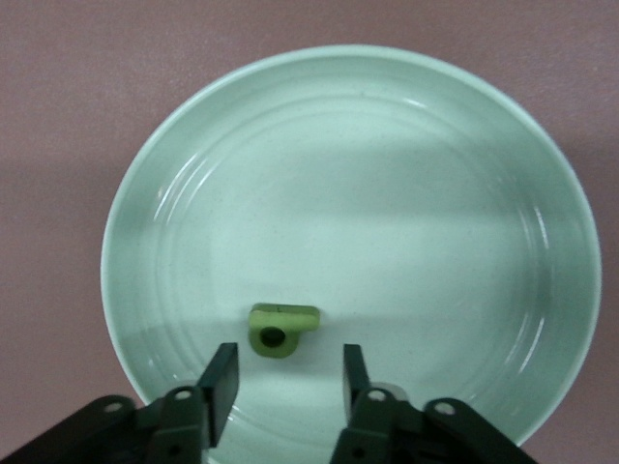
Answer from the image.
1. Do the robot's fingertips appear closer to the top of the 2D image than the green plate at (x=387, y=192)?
No.
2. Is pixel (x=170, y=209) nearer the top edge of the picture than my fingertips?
Yes.
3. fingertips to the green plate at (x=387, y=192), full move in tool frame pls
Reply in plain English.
About 0.042 meters to the right, 0.081 meters up and 0.004 meters forward.
